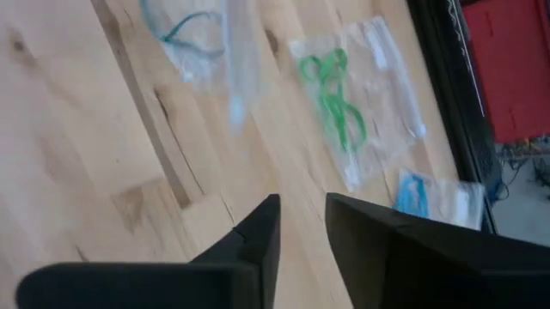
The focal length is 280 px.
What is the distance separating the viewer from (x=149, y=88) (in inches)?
8.44

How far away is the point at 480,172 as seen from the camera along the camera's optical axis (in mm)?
389

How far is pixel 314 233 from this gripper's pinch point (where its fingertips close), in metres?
0.176

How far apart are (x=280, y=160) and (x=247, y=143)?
36 millimetres

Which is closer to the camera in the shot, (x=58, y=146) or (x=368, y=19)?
(x=58, y=146)

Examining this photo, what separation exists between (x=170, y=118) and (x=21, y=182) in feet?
0.334

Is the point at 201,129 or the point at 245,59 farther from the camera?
the point at 245,59

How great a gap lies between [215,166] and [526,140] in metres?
1.286

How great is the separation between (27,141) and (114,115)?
53 mm

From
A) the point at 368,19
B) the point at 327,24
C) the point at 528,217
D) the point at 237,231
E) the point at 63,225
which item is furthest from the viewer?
the point at 528,217

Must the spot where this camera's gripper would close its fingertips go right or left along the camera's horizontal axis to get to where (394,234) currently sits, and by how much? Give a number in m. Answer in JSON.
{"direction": "right", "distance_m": 0.017}

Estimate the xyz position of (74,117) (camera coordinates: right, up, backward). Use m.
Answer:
(-0.140, 0.027, -0.191)

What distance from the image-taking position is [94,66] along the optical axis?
19.8cm

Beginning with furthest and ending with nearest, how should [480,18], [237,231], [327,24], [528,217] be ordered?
[528,217] → [480,18] → [327,24] → [237,231]

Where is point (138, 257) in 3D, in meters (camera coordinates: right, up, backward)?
(-0.100, -0.075, -0.202)

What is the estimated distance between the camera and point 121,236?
0.197m

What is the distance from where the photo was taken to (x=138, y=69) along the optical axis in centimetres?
21.2

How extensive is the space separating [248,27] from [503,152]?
1221 mm

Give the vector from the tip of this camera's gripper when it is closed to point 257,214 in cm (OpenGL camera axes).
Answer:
(-1.6, 0.0, 2.3)

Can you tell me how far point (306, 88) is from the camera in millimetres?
281

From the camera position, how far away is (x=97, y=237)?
19.1 cm

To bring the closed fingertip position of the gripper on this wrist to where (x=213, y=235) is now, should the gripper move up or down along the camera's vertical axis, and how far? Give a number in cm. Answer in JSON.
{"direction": "down", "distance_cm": 4.7}

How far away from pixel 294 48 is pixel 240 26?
0.058m

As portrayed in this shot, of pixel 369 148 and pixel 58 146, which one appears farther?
pixel 369 148

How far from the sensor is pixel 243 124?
248 mm

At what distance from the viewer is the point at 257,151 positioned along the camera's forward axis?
0.252m

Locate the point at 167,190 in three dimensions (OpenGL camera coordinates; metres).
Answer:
(-0.084, -0.027, -0.214)
